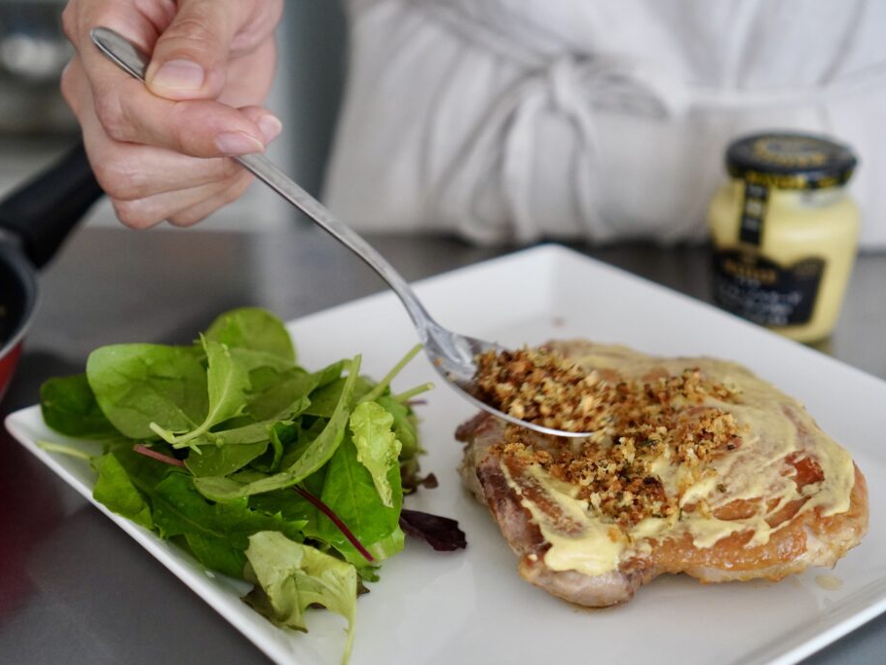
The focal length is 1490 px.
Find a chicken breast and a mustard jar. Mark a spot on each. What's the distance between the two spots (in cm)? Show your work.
Chicken breast: at (669, 482), depth ≈ 44.8 cm
Mustard jar: at (785, 233), depth ≈ 59.0 cm
Offset in the image plane ≈ 10.6 cm
Depth offset = 59.0 - 44.8 = 14.2 cm
Distance = sqrt(offset in the image plane^2 + depth offset^2) = sqrt(10.6^2 + 14.2^2) = 17.7 cm
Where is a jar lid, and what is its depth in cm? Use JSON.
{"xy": [791, 161], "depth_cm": 58.5}
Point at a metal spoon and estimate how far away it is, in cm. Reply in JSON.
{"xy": [428, 331], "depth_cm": 51.6}
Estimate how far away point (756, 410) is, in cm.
48.1
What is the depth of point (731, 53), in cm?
67.6
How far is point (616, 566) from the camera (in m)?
0.431
